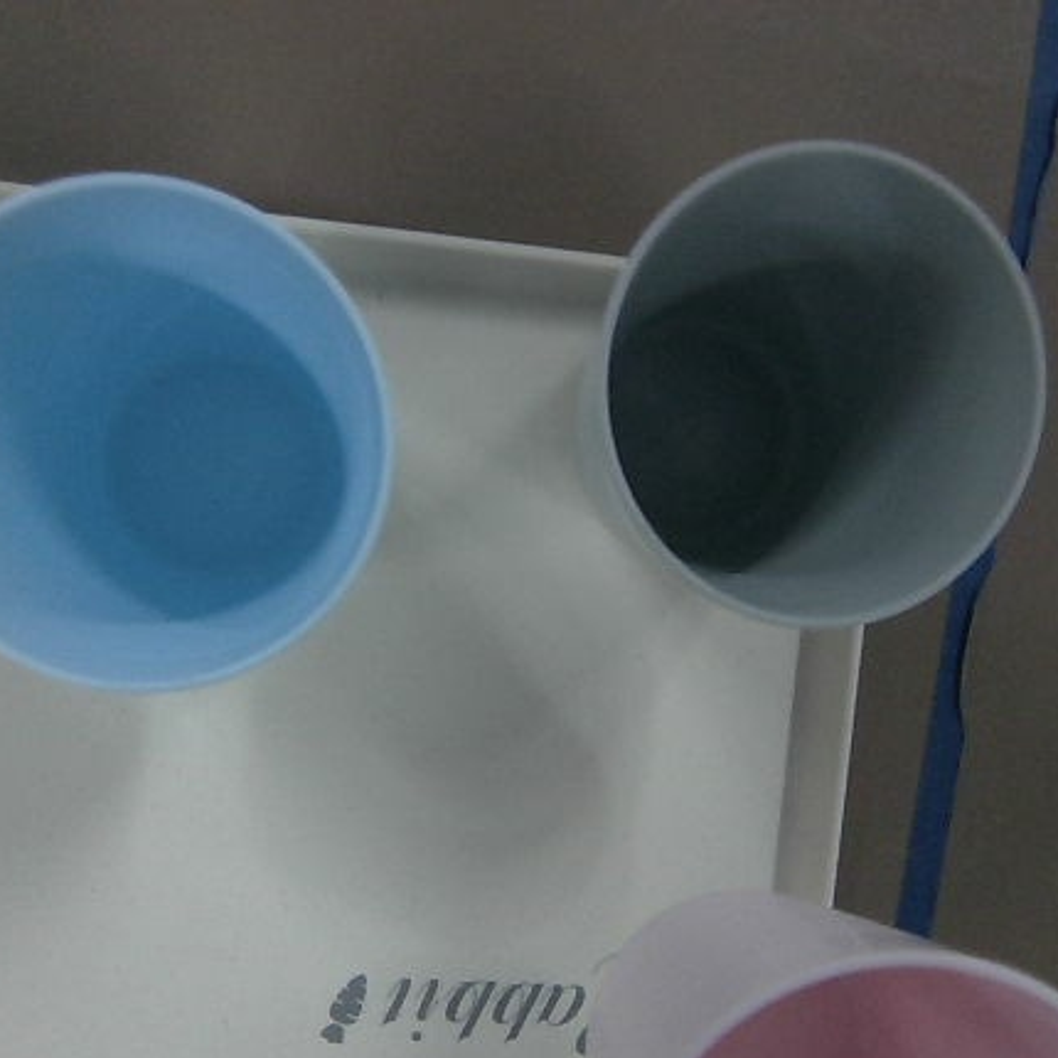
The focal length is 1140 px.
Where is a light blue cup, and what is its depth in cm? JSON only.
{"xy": [134, 431], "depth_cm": 24.9}
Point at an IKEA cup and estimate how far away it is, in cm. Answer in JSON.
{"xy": [810, 429], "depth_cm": 26.2}
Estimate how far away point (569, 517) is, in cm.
26.7
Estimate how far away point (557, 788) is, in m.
0.270
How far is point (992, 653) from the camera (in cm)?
28.5
